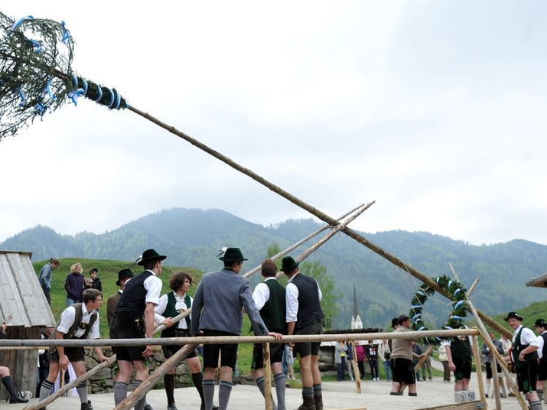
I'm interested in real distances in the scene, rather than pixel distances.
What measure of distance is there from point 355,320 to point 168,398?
47.1m

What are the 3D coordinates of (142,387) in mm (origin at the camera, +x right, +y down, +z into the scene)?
(-1269, 1770, 5487)

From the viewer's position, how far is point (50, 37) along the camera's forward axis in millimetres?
7799

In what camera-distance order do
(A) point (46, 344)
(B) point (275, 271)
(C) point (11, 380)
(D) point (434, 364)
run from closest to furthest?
(A) point (46, 344)
(B) point (275, 271)
(C) point (11, 380)
(D) point (434, 364)

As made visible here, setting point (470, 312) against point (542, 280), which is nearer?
point (470, 312)

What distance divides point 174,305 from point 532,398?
6.27m

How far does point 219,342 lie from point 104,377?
31.4 ft

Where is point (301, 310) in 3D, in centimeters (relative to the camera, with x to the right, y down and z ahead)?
(38, 141, 767)

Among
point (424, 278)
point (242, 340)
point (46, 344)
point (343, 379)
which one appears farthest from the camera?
point (343, 379)

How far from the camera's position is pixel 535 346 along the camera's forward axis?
33.0 ft

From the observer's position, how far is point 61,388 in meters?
7.15

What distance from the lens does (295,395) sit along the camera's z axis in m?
10.5

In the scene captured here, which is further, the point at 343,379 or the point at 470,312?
the point at 343,379

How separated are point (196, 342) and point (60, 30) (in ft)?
16.5

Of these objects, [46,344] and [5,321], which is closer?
[46,344]

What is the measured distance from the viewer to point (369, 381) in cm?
2139

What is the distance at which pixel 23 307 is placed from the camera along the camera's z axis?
1028 cm

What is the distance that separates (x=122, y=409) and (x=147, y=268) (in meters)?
1.79

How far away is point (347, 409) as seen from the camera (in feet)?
21.3

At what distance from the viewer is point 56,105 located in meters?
7.94

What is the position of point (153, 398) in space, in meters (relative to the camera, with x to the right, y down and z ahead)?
(-2.12, 3.42, 10.01)

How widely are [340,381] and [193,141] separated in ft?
44.8

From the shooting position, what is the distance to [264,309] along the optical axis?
7.42m
